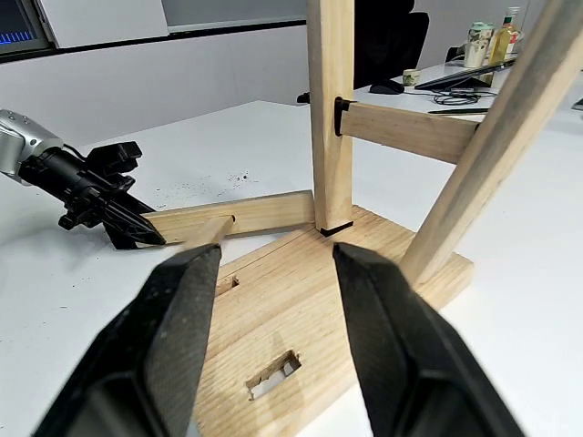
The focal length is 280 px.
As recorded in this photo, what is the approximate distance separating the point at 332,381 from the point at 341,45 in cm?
21.3

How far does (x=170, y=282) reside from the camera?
69 millimetres

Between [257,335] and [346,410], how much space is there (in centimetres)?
7.1

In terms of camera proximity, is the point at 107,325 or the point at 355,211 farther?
the point at 355,211

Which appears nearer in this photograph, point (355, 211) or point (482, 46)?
point (355, 211)

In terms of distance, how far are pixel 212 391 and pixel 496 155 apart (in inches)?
7.95

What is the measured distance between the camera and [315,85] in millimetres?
201

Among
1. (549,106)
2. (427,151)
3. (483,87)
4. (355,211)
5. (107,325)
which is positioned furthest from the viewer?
(483,87)

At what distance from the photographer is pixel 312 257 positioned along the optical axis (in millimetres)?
247

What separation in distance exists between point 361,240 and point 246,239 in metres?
0.128

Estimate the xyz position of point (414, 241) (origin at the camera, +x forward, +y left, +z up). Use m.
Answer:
(0.197, -0.090, -0.006)

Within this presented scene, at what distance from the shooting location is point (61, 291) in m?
0.273

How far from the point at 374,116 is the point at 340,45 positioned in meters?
0.052

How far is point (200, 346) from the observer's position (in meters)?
0.080

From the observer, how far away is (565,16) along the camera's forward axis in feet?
0.335

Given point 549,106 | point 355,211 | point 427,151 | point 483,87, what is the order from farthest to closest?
1. point 483,87
2. point 355,211
3. point 427,151
4. point 549,106

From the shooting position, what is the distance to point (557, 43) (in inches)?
4.22

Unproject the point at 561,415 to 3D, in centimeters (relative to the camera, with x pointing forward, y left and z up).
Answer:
(15.1, -15.4, -10.3)

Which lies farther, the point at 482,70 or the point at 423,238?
the point at 482,70

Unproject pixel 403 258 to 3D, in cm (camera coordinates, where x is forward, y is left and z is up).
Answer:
(21.0, -8.7, -1.9)

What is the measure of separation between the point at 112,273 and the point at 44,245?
0.135 meters

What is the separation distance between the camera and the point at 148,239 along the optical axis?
0.301 m

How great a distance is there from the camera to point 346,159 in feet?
0.760
